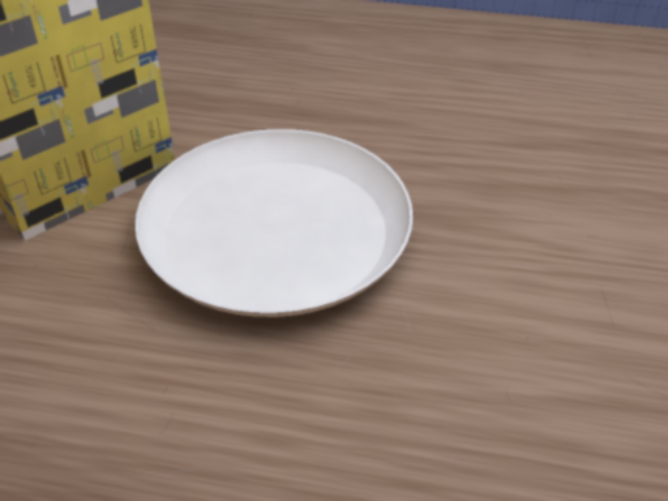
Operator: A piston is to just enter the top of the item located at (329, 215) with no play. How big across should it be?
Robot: 17.5 centimetres.
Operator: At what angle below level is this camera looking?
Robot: 44°.
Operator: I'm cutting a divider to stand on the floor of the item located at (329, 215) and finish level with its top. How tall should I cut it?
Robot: 1.8 centimetres.
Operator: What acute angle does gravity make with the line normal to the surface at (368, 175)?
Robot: 44°.
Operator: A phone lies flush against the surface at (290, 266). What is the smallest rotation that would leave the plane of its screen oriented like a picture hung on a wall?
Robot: 90°.
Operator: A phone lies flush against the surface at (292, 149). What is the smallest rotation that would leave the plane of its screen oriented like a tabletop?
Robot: 45°.
